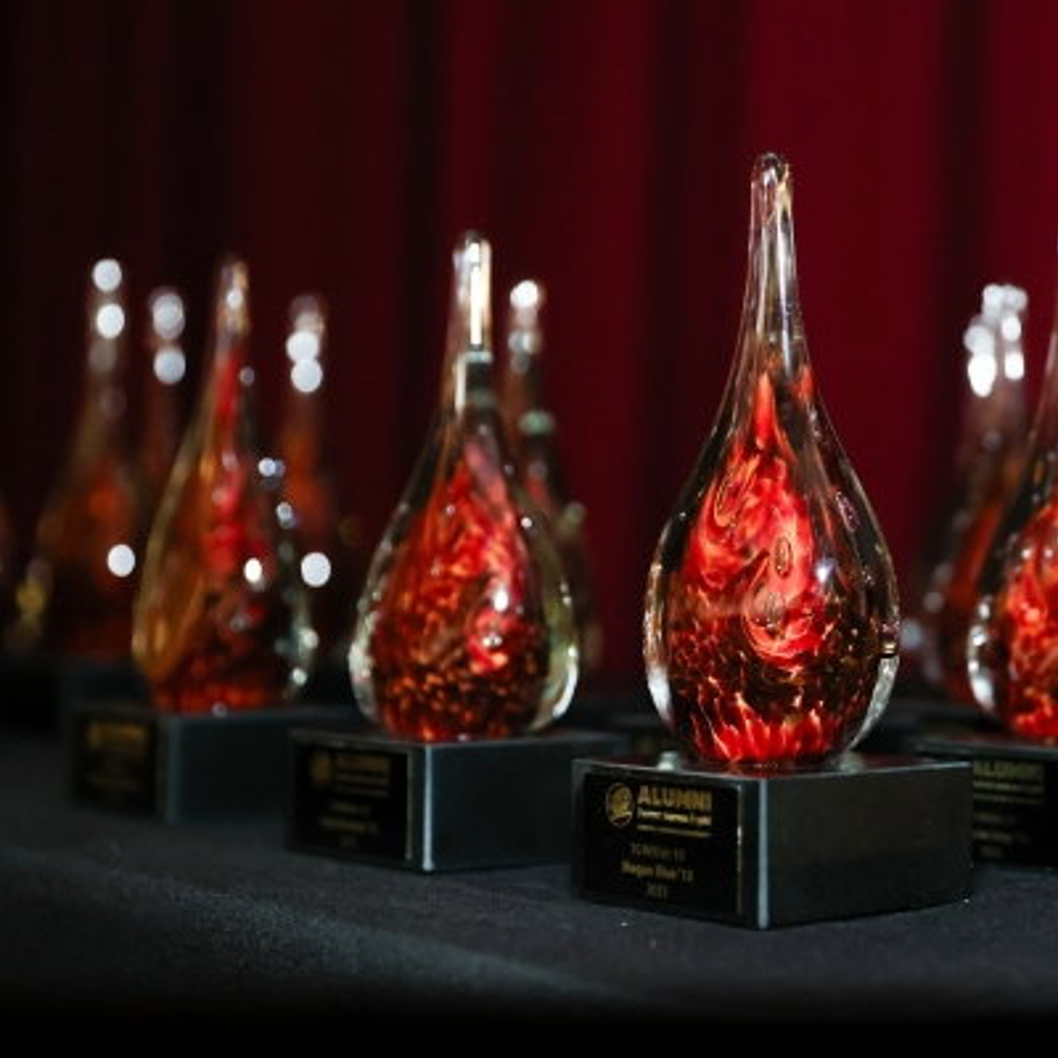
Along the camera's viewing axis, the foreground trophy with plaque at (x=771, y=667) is 967 mm out.
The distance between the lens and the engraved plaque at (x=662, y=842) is 971 mm.
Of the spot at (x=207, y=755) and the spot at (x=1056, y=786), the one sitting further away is the spot at (x=207, y=755).
